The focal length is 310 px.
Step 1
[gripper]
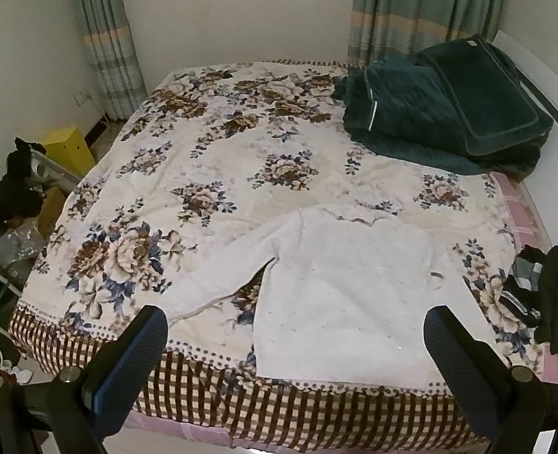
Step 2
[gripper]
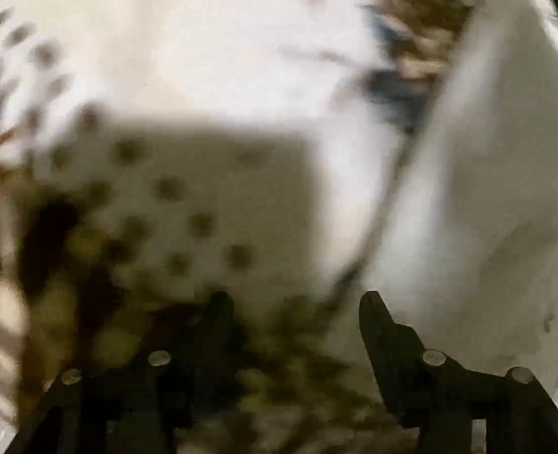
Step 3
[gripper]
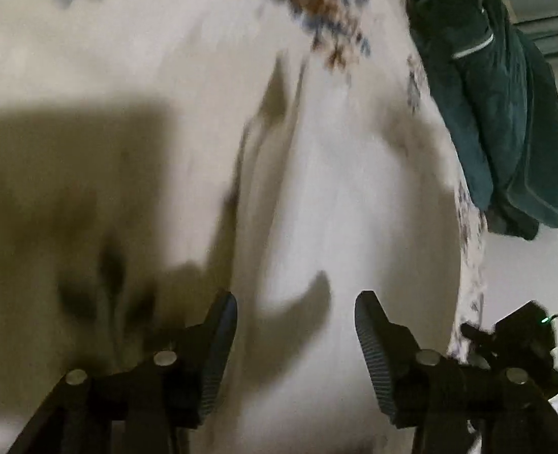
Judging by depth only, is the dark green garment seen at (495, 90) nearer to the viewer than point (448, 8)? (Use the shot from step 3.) no
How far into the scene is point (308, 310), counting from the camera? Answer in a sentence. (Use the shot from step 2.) I'd say 13.2 cm.
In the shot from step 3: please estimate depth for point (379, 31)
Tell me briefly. Somewhere near 33.9 cm.
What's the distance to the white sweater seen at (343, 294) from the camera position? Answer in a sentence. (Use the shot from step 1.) I'd say 58.9 cm.
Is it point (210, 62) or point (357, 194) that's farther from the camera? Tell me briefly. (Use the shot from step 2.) Probably point (357, 194).
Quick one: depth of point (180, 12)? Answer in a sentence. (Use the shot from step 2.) The depth is 10.3 cm.
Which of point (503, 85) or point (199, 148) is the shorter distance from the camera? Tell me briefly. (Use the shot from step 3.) Looks like point (199, 148).
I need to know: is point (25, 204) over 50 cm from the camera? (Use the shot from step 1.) yes
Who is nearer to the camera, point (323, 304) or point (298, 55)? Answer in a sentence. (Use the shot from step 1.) It looks like point (323, 304) is nearer.
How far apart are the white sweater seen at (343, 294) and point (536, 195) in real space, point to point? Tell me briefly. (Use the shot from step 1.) Roughly 74.4 cm.
